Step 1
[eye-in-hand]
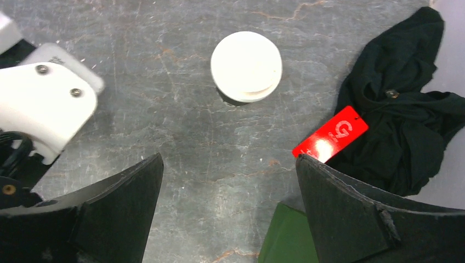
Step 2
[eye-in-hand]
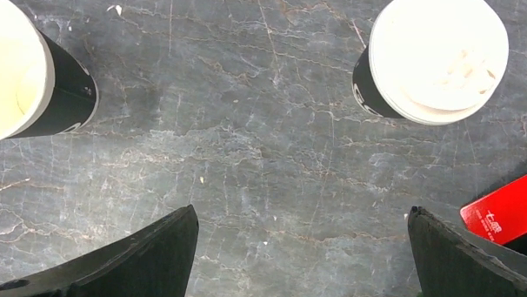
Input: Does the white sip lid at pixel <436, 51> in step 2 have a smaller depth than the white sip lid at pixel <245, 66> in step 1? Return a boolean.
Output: True
